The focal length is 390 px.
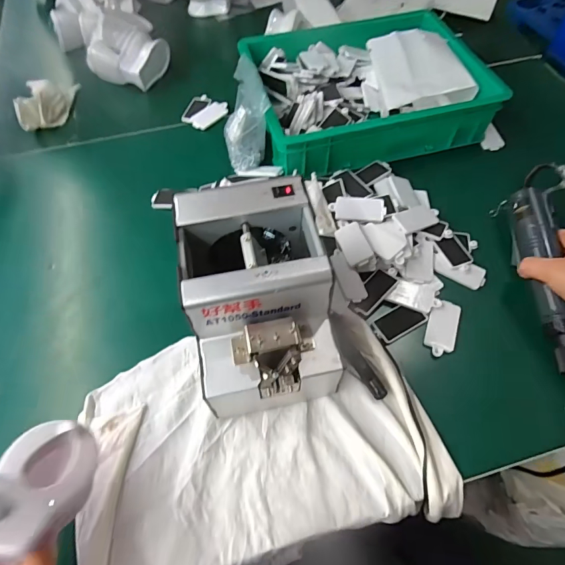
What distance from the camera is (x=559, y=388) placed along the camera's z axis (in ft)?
1.327

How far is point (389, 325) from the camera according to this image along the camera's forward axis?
1.463 ft

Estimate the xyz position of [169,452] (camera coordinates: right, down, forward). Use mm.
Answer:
(-111, 166, 380)

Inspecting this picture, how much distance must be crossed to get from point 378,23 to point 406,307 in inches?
19.62

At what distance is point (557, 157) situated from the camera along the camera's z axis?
691mm

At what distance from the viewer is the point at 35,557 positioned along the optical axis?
10.44 inches

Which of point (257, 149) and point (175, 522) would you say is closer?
point (175, 522)

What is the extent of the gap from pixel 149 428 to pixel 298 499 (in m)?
0.161

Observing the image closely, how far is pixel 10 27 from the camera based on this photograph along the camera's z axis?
1.058m

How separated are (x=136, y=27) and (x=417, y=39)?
0.469m

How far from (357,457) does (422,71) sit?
55.2cm

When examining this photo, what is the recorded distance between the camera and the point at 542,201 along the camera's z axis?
1.531 ft

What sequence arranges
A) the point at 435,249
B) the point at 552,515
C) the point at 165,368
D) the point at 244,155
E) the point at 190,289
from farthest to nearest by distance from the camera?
the point at 552,515 > the point at 244,155 > the point at 435,249 > the point at 165,368 > the point at 190,289

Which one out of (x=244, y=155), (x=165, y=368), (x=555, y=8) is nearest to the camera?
(x=165, y=368)

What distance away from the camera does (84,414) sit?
0.396 m

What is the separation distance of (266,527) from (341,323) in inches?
8.25

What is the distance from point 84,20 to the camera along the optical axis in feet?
2.281

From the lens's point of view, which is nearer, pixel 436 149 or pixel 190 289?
pixel 190 289

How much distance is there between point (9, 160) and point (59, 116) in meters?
0.111

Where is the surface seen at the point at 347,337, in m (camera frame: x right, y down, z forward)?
(0.071, 0.060, 0.428)

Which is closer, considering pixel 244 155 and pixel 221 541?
pixel 221 541

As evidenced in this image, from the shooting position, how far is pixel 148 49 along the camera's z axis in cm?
65.6

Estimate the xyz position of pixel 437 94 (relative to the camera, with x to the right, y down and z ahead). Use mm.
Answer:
(233, -283, 585)
